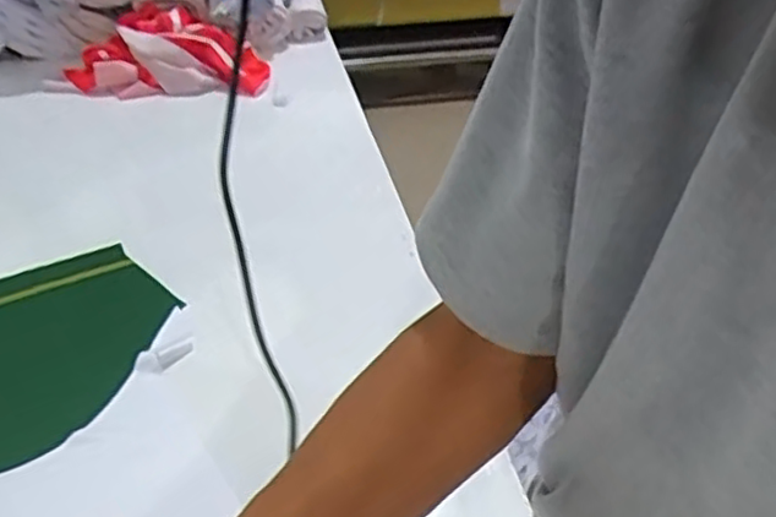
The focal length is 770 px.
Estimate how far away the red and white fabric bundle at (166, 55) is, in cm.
128.1
